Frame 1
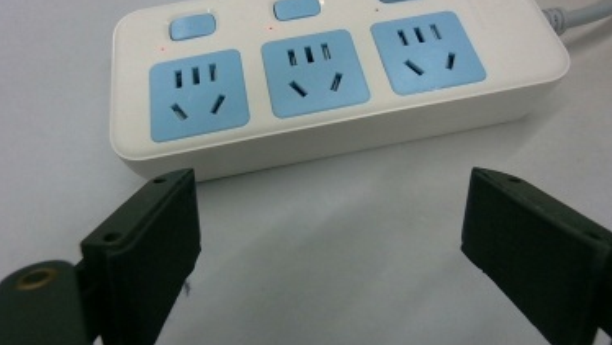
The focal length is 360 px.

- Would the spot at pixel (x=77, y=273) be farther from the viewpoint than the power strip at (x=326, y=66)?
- no
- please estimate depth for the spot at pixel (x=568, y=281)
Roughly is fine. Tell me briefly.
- 66 millimetres, roughly.
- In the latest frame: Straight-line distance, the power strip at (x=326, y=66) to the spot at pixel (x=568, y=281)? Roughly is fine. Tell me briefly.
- 97 millimetres
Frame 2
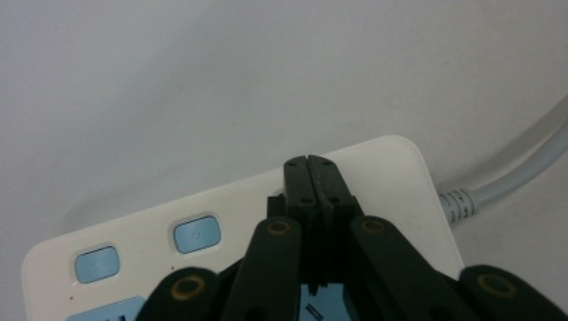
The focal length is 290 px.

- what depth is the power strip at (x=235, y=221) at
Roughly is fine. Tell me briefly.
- About 115 millimetres from the camera.
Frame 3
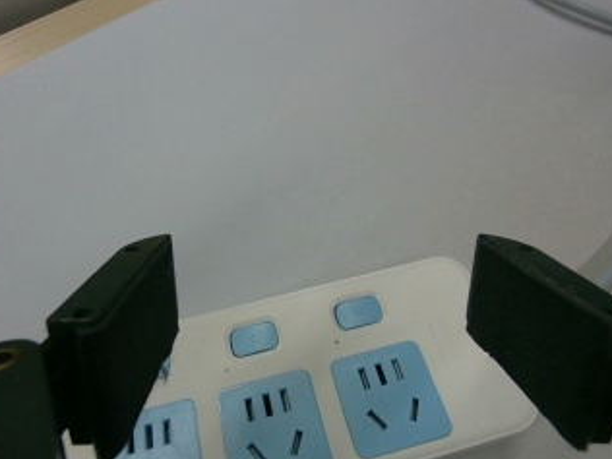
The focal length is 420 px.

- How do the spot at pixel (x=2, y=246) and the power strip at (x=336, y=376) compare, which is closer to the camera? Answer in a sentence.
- The power strip at (x=336, y=376) is closer to the camera.
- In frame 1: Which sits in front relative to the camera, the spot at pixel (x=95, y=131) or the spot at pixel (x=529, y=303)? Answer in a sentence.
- The spot at pixel (x=529, y=303) is closer.
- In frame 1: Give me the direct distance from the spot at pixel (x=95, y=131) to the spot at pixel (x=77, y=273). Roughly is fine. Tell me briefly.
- Estimated: 113 millimetres.
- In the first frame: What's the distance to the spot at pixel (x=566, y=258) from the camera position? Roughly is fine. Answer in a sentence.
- Its depth is about 66 millimetres.
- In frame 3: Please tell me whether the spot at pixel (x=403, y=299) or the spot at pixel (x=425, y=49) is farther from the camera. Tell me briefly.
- Farther: the spot at pixel (x=425, y=49)
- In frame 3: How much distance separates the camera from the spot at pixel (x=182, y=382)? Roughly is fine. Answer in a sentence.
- I'd say 154 millimetres.
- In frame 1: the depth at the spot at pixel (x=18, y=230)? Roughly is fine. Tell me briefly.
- 140 millimetres from the camera.
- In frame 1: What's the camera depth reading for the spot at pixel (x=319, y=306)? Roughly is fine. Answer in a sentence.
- The depth is 126 millimetres.
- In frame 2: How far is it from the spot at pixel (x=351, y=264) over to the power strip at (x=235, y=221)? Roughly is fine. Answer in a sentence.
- They're about 56 millimetres apart.
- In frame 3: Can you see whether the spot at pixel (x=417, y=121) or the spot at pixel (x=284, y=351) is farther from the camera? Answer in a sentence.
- The spot at pixel (x=417, y=121), it's more distant.
